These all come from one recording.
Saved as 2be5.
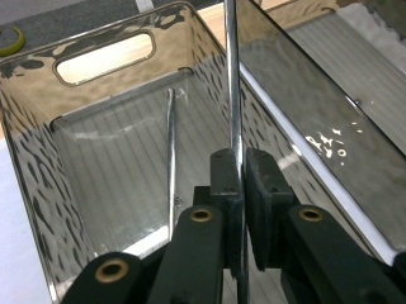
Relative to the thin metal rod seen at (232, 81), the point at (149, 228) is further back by 0.12 metres.
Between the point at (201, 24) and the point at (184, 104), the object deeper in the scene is the point at (184, 104).
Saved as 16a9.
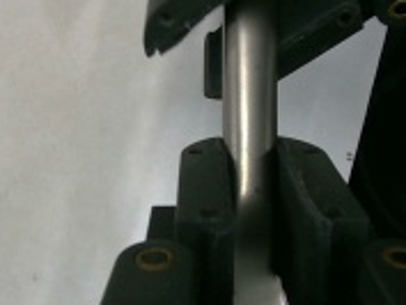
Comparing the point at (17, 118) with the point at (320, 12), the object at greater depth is the point at (17, 118).
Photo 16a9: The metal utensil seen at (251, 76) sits 0.09 metres from the camera.
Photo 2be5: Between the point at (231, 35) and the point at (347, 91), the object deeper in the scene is the point at (347, 91).
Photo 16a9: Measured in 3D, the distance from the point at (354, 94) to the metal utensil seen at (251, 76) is 0.09 metres.
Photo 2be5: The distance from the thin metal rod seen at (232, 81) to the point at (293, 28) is 0.26 metres.
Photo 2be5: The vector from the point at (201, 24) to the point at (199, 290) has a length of 0.21 metres.
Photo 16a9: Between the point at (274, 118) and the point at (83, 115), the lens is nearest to the point at (274, 118).
